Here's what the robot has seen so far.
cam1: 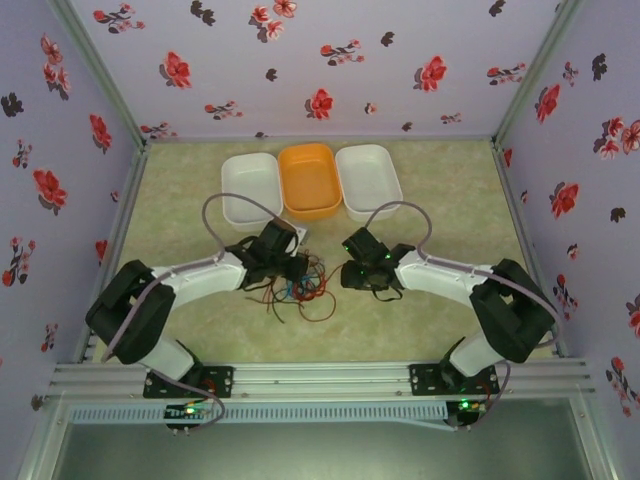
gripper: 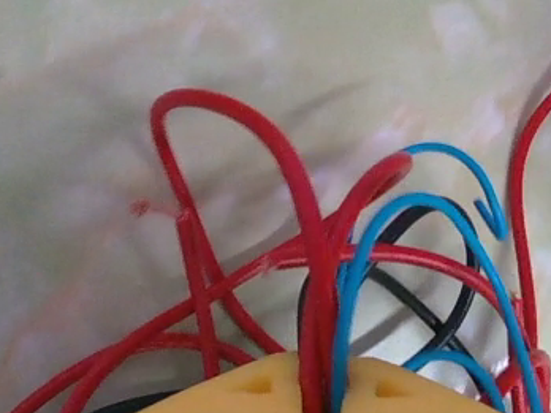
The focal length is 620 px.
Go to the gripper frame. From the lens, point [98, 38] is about 137 mm away.
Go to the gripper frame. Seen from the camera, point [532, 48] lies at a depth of 161 mm.
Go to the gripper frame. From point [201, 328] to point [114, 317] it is 18 mm.
